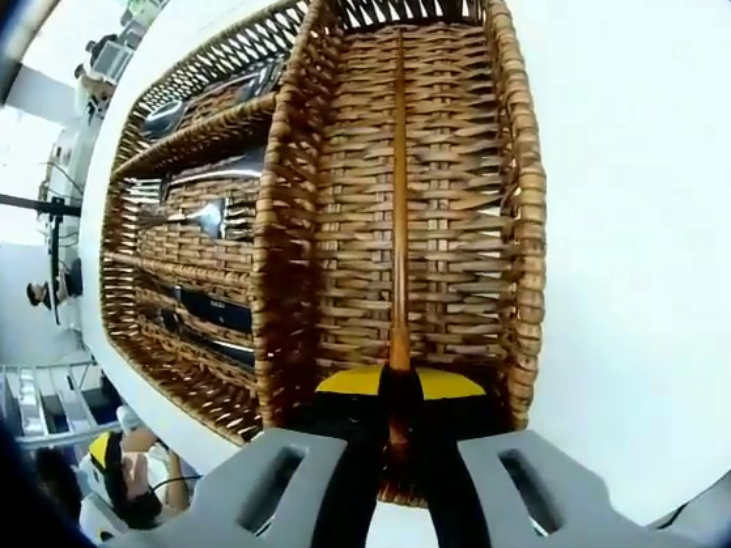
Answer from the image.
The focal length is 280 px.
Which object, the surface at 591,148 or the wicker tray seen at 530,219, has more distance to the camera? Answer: the surface at 591,148
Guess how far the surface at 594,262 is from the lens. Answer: 9.8 cm
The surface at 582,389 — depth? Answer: 10.0 cm
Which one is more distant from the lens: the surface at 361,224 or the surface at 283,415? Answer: the surface at 361,224
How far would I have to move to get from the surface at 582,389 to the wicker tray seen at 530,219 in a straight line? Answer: 10.6 cm
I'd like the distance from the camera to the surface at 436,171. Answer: 11.7 cm
